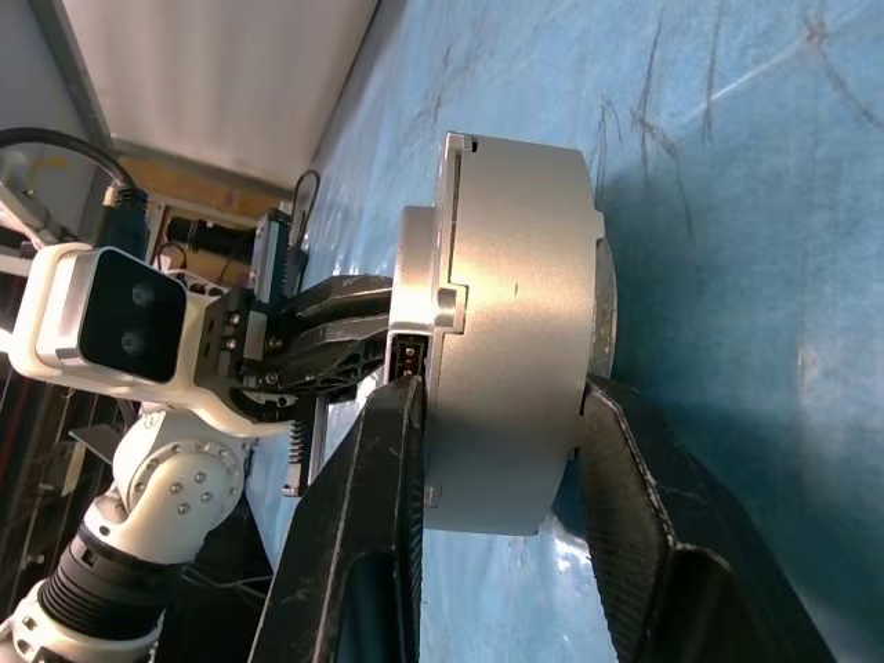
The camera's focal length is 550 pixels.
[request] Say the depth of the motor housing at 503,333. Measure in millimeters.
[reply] 91 millimeters, roughly.
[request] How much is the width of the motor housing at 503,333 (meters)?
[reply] Around 0.044 meters across.
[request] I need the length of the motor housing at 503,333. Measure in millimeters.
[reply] My estimate is 79 millimeters.
